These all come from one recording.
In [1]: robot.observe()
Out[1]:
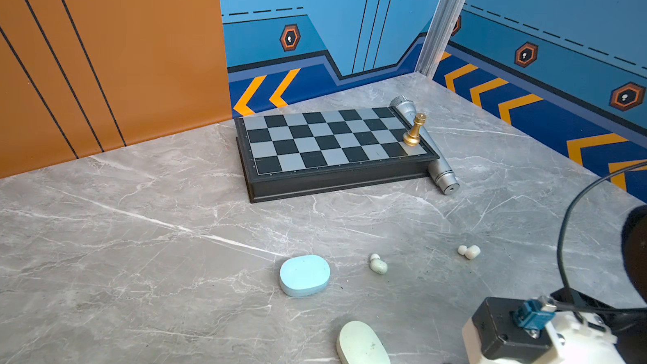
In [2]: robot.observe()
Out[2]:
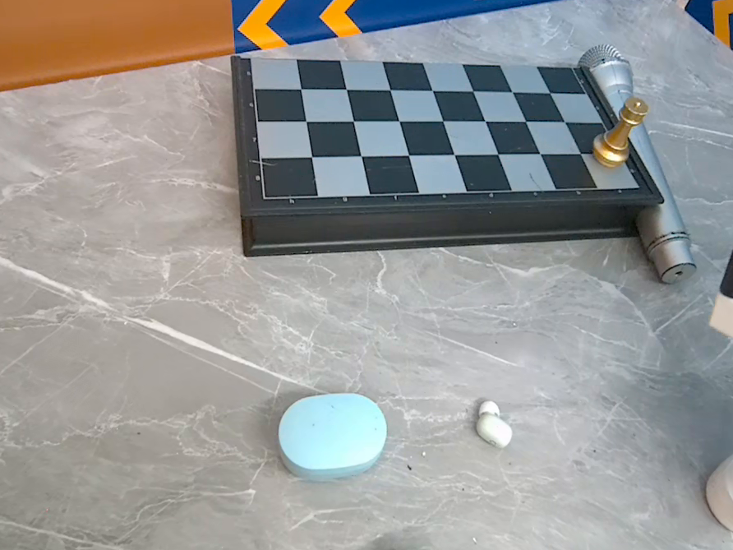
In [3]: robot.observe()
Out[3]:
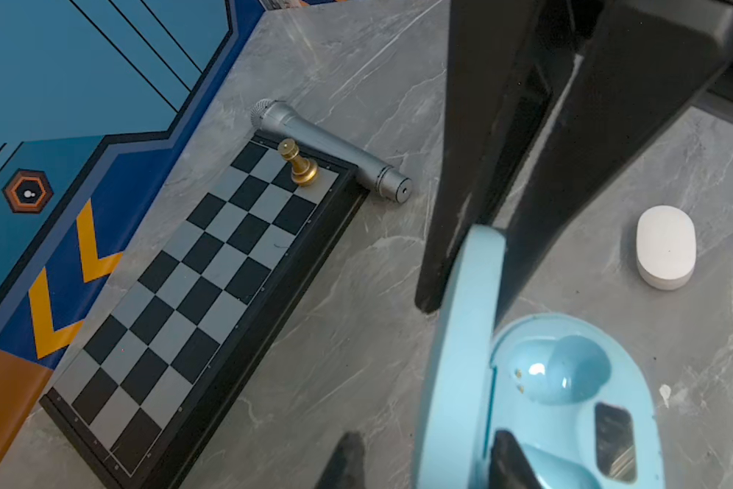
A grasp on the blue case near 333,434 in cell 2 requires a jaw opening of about 59mm.
